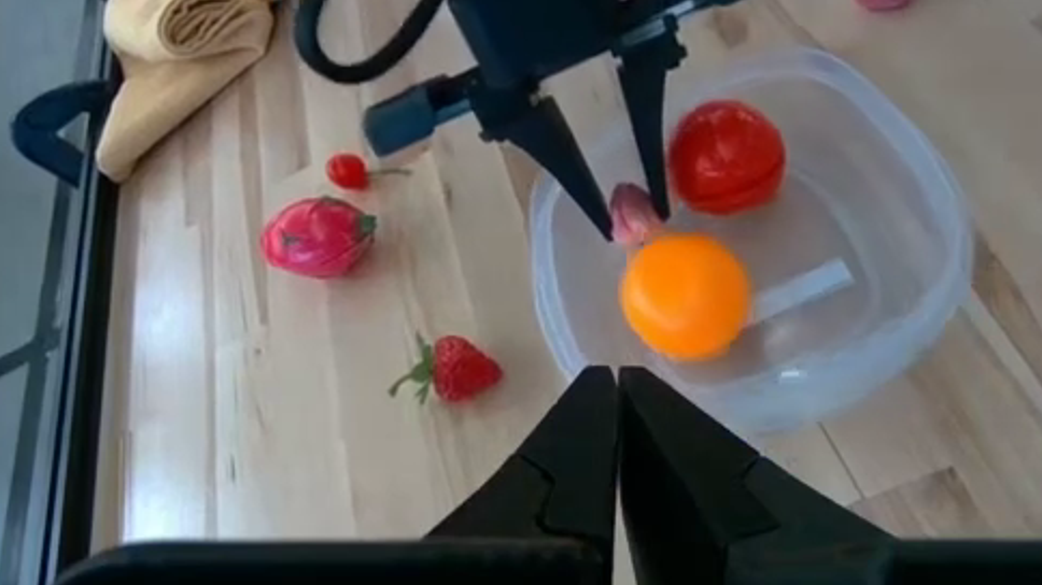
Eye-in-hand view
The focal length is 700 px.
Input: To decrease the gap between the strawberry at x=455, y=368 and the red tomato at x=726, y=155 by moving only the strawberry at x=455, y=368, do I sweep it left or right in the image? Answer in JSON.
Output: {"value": "right"}
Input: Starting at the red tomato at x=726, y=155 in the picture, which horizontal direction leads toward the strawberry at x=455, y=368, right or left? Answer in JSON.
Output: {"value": "left"}
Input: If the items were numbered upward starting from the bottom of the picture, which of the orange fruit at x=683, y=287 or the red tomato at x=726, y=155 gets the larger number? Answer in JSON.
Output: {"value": "the red tomato"}
